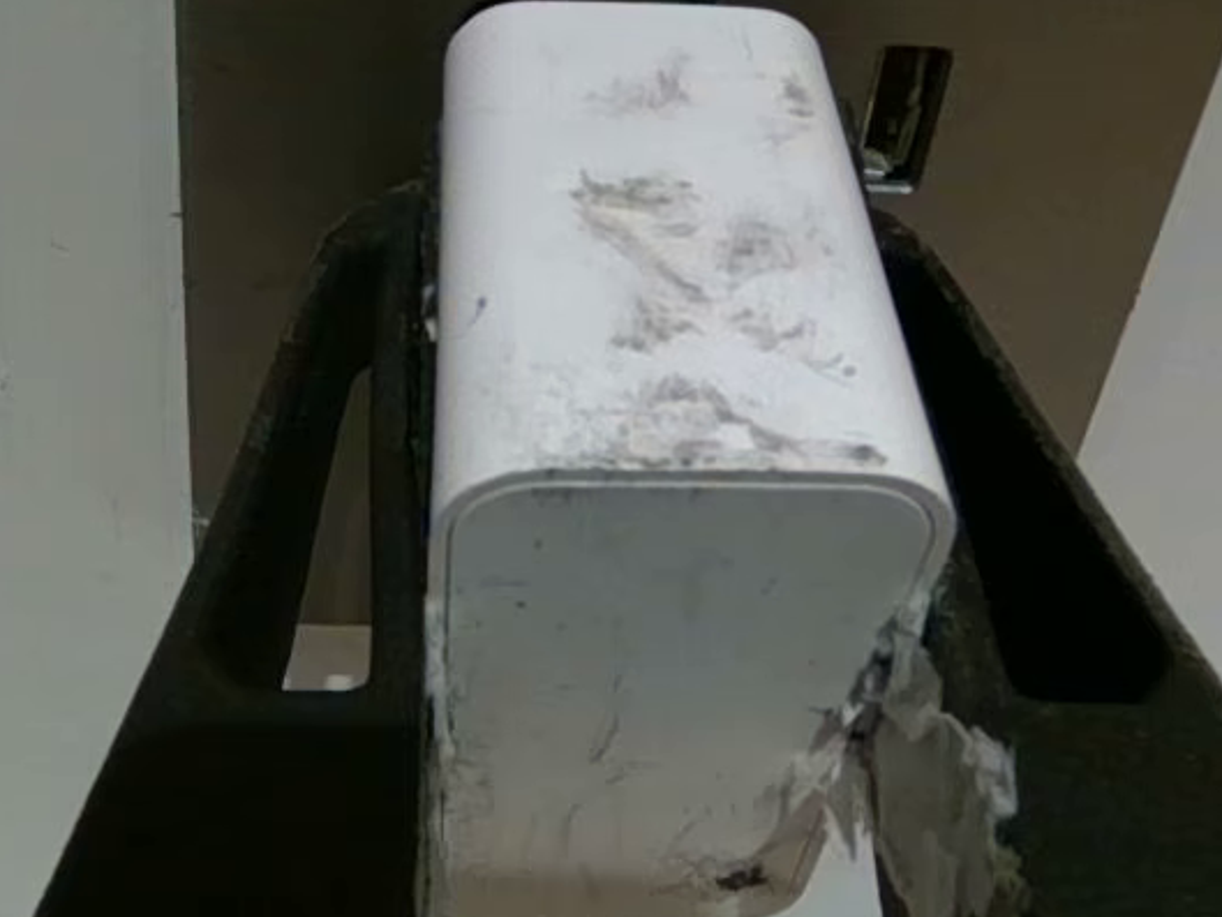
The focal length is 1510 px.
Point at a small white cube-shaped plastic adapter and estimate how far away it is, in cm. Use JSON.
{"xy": [668, 379], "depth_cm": 9.1}
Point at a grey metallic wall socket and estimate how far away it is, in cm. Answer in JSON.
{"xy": [1096, 56], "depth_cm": 12.9}
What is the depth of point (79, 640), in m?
0.177
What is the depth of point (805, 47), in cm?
11.5
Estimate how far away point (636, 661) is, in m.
0.096
